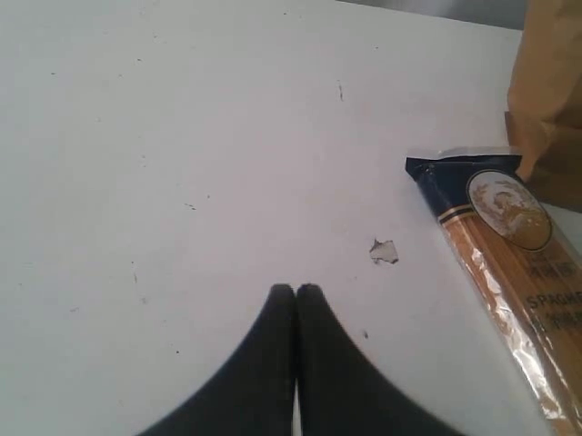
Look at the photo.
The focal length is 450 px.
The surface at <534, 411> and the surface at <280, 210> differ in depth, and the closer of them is the surface at <534, 411>.
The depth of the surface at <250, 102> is 43.2 cm.
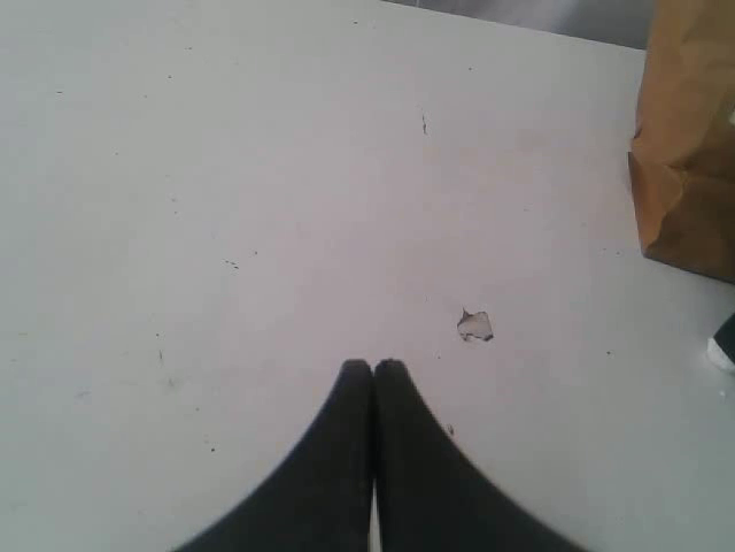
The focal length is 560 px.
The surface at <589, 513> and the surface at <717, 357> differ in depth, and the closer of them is the surface at <589, 513>.
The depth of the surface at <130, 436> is 24.1 cm.
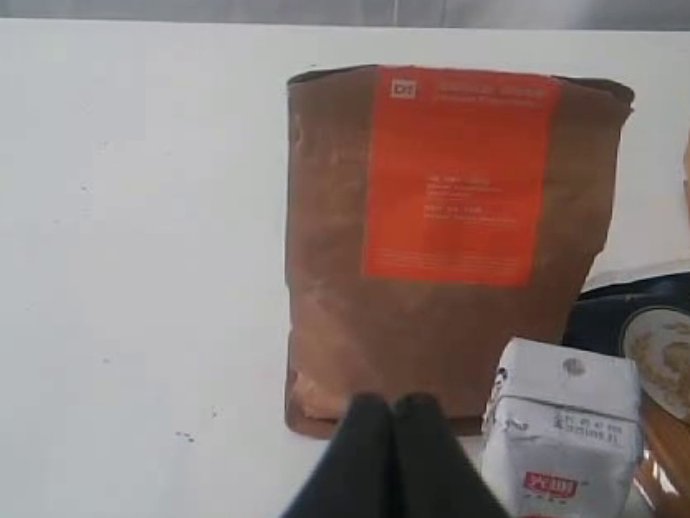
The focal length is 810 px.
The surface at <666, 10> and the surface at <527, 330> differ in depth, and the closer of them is the surface at <527, 330>.
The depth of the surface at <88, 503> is 34.2 cm.
